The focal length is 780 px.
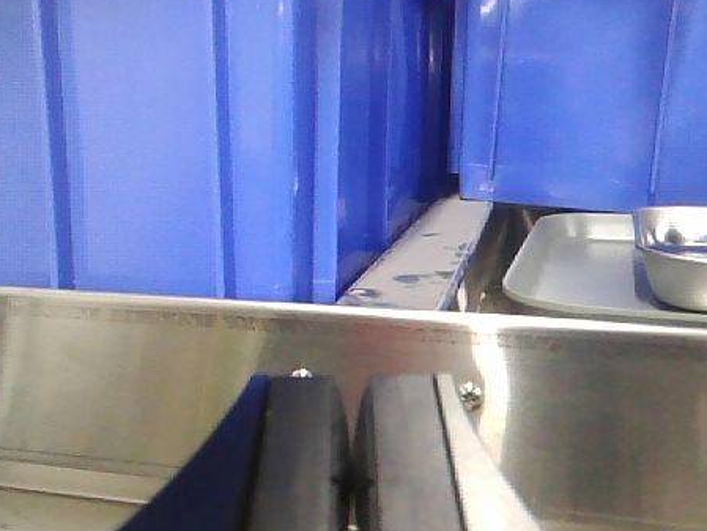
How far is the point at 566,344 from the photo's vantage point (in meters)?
0.23

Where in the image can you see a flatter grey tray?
[562, 270]

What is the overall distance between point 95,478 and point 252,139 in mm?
136

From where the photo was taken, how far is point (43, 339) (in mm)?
281

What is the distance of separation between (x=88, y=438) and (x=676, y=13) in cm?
40.7

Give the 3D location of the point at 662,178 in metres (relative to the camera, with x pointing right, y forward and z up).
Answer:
(0.196, 0.495, 0.055)

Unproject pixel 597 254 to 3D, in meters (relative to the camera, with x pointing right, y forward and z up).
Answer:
(0.135, 0.433, 0.006)

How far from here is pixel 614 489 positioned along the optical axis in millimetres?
243

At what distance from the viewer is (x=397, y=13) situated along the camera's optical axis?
0.40 meters

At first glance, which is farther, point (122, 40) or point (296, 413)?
point (122, 40)

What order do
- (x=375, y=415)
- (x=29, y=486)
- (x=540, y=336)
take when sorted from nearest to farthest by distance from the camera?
(x=375, y=415) < (x=540, y=336) < (x=29, y=486)

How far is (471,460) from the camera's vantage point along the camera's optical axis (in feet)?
0.29

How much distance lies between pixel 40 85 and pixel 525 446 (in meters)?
0.21

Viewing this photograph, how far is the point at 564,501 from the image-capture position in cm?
24.8

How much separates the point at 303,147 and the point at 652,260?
0.15m

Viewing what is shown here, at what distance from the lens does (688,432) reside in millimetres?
233

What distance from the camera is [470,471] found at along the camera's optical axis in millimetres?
86

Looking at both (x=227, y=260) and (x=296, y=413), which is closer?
(x=296, y=413)
